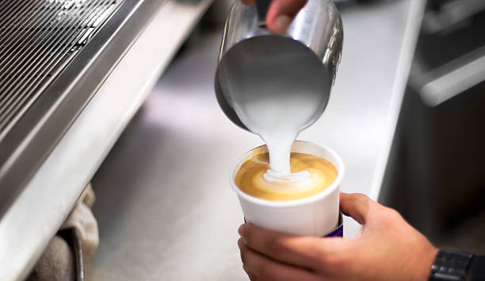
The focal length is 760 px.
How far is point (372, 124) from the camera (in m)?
0.861
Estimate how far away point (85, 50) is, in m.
0.620
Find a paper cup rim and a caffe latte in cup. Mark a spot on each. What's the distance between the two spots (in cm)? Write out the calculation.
Paper cup rim: at (295, 201), depth ≈ 55.5 cm
Caffe latte in cup: at (299, 193), depth ≈ 59.3 cm
Difference across the image ≈ 0.6 cm
Depth difference = 59.3 - 55.5 = 3.8 cm
Straight-line distance = √(difference across the image² + depth difference²) = √(0.6² + 3.8²) = 3.8 cm
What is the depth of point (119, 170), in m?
0.829
